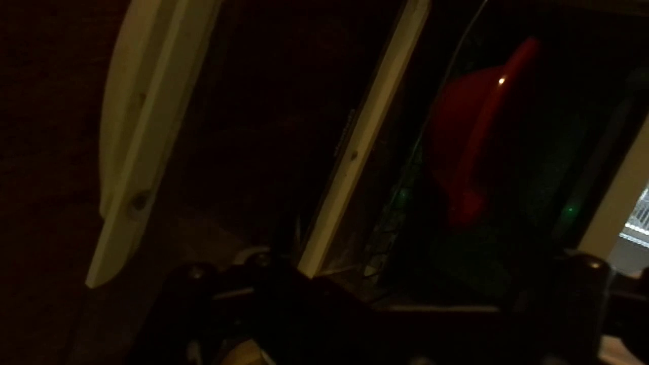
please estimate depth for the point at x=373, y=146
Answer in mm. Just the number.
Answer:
315
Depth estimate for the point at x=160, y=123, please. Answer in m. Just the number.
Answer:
0.147
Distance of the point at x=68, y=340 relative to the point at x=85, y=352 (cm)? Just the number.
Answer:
1.5
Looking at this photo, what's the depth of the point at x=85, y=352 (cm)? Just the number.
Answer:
20.4
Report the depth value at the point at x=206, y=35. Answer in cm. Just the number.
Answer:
14.8
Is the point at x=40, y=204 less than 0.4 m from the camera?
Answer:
yes
